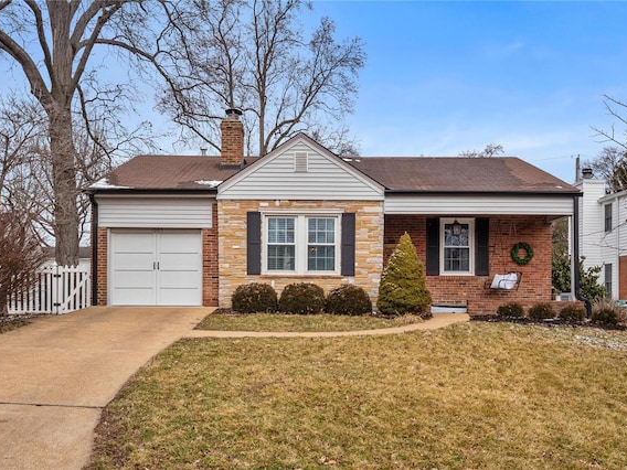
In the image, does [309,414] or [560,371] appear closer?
[309,414]

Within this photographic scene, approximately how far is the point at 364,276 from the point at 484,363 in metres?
5.31

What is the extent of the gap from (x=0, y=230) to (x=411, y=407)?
27.2 ft

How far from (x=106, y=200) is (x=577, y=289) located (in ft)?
40.2

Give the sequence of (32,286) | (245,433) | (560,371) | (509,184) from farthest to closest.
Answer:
(509,184)
(32,286)
(560,371)
(245,433)

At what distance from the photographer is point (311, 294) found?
38.6 feet

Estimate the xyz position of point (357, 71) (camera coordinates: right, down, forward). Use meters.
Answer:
(2.29, -8.62, 27.13)

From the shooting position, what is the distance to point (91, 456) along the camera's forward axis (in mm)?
4448

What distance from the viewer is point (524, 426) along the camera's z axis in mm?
5598

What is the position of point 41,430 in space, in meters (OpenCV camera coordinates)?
(-2.61, 1.88, 4.91)

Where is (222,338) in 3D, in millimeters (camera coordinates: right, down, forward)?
(-1577, 1786, 8899)

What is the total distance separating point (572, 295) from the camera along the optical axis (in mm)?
13321

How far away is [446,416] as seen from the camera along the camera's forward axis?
18.7 feet

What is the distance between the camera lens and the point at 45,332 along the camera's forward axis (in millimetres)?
9341

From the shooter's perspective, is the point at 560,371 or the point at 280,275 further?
the point at 280,275

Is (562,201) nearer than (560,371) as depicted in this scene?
No

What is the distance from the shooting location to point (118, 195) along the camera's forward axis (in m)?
13.1

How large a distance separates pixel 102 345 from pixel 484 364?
236 inches

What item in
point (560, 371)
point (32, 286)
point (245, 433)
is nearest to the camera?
point (245, 433)

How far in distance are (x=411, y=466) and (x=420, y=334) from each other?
494 cm

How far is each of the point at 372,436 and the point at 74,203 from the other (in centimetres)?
1408

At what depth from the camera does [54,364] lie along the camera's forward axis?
711 cm

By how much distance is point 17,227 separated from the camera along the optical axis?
1011 cm
